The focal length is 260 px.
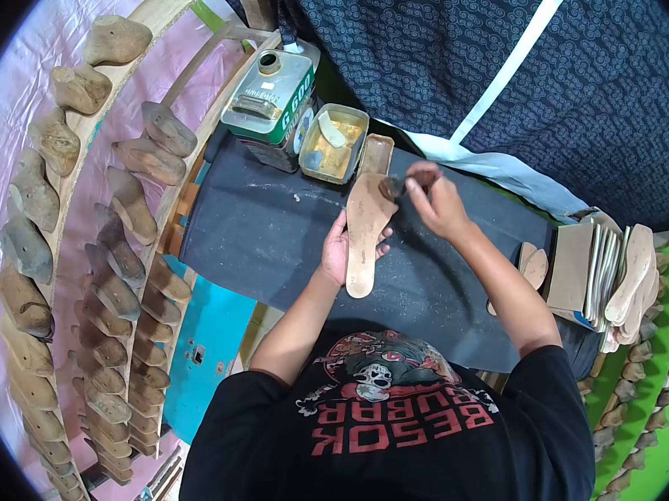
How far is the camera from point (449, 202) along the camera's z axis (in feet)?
1.136

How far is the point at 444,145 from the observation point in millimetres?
640

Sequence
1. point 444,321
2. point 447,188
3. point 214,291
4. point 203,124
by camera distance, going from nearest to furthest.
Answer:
1. point 447,188
2. point 203,124
3. point 444,321
4. point 214,291

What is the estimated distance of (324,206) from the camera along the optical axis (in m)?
0.607

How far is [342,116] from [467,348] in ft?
2.111

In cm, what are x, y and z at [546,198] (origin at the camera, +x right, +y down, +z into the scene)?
(79.4, -19.8, 70.8)

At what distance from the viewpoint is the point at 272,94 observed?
0.351m

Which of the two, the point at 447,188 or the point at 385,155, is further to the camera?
the point at 385,155

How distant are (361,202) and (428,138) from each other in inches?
13.81

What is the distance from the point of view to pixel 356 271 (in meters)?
0.465

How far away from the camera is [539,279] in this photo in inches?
20.74

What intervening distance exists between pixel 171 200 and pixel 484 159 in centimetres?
85.2

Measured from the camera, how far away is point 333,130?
22.17 inches

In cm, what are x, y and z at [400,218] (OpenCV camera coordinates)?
(16.4, -7.9, 62.4)

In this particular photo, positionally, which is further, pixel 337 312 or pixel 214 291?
pixel 214 291

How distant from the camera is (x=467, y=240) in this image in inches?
14.41

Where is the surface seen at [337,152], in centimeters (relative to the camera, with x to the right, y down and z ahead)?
(0.5, -22.8, 57.3)

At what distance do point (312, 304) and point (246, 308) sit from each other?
0.463 m

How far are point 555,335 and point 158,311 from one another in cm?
81.8

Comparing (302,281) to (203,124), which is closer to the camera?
(203,124)

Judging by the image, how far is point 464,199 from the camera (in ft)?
1.847

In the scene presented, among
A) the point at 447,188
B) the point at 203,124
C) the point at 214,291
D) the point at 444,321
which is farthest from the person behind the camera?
the point at 214,291

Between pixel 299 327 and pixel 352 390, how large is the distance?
18.0cm
